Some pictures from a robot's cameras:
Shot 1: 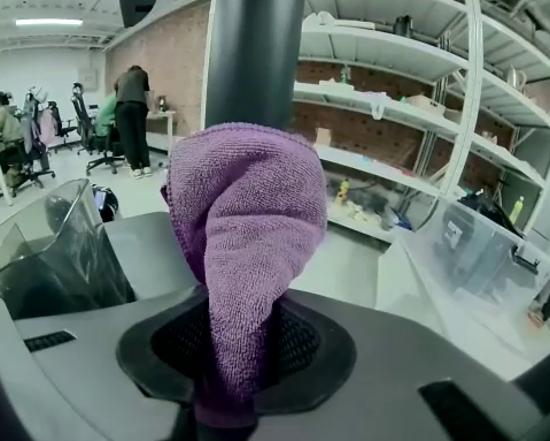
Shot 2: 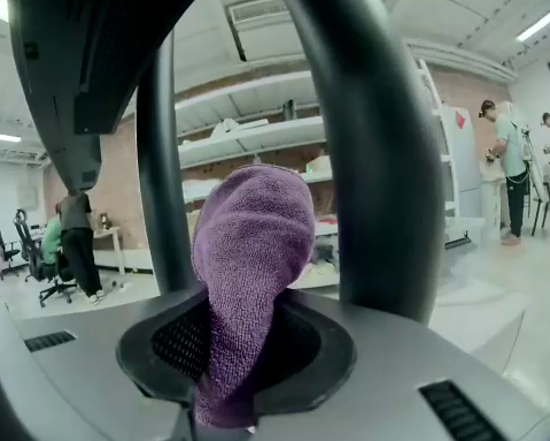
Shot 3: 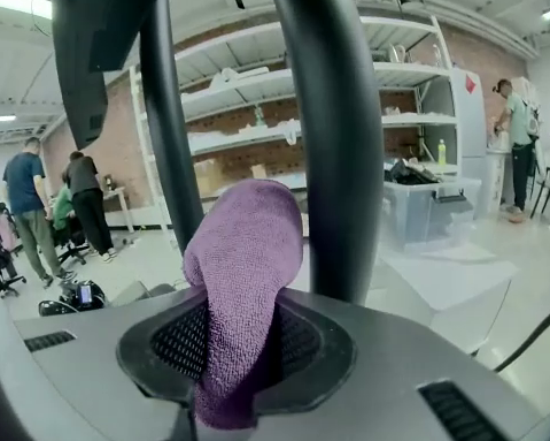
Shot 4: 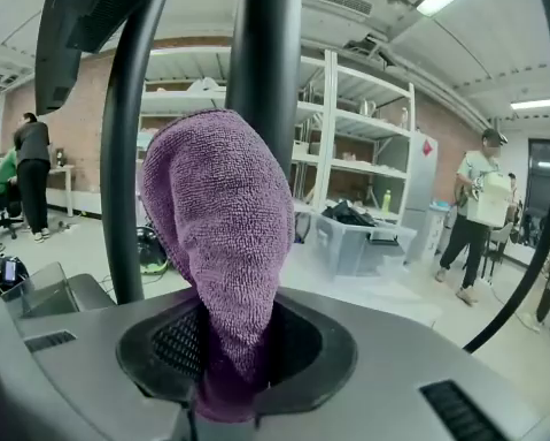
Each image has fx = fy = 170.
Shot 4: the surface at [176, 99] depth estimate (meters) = 1.1
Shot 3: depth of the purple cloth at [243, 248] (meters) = 0.1
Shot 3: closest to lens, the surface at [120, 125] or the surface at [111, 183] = surface at [120, 125]
